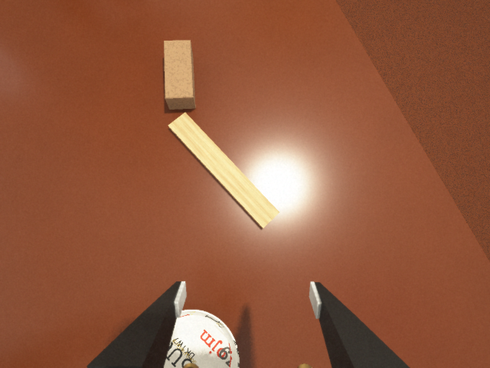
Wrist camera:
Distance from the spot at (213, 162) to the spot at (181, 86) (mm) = 84
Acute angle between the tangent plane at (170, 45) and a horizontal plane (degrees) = 0
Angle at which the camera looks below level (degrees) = 76
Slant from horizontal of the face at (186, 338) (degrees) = 0
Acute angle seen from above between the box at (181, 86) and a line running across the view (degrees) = 85
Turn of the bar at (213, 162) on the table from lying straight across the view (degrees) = 47
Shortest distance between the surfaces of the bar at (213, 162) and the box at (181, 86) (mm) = 7
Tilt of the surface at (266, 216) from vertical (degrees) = 90
